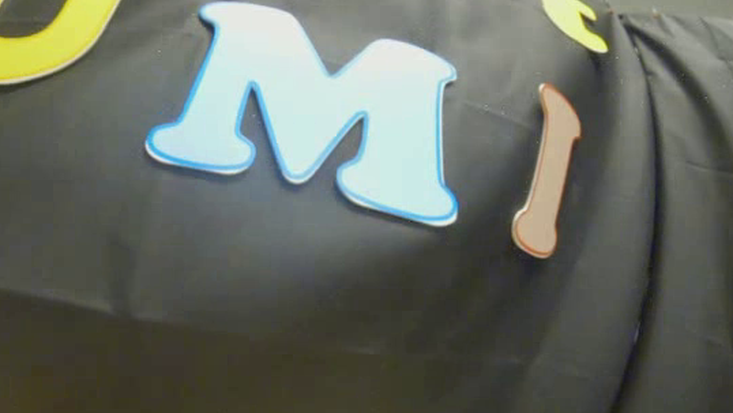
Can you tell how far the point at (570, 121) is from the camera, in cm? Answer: 80.3 centimeters
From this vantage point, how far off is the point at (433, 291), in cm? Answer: 61.4 centimeters
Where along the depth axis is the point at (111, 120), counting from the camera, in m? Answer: 0.461 meters
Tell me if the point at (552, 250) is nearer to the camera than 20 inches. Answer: no
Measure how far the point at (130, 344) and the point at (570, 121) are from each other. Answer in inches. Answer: 34.4 inches
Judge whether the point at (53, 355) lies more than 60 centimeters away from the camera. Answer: no
